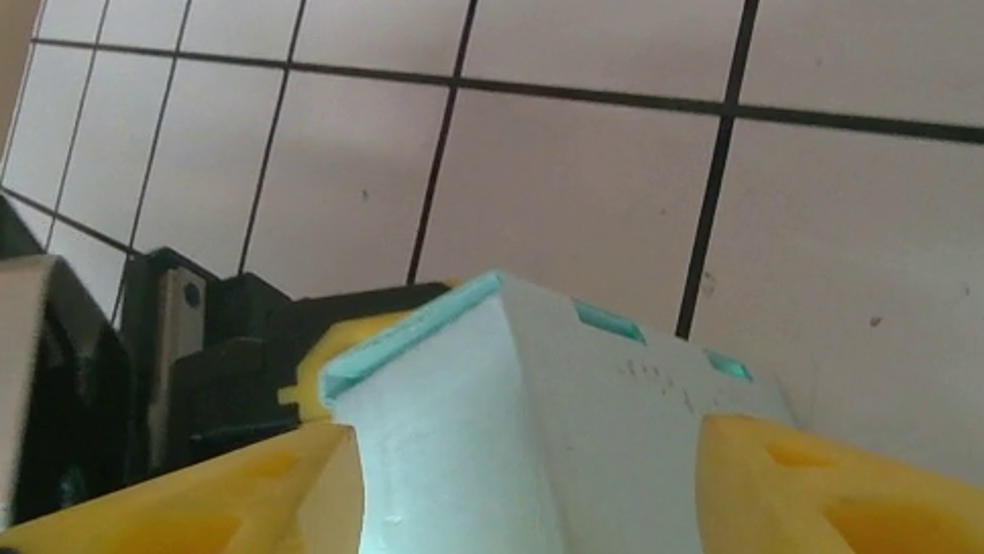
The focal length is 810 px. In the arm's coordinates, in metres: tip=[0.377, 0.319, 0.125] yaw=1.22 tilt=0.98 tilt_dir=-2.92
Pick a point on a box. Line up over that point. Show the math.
Box: pixel (530, 442)
Going straight down, the gripper lands at: (845, 434)
Error right in the image ≈ -0.010 m
Error up in the image ≈ 0.002 m
Image right, in the arm's axes = (cos(yaw), sin(yaw)) = (cos(1.22), sin(1.22)) = (0.344, 0.939)
Image up, in the arm's axes = (-sin(yaw), cos(yaw)) = (-0.939, 0.344)
Move = error right × image right + error up × image up = -0.010 × (0.344, 0.939) + 0.002 × (-0.939, 0.344) = (-0.005, -0.009) m
Goal = tip + move = (0.377, 0.319) + (-0.005, -0.009) = (0.372, 0.310) m
Distance to move = √((-0.005)² + (-0.009)²) = 0.010 m
Lined up to begin with (within 0.02 m)? 0.010 < 0.02, so yes
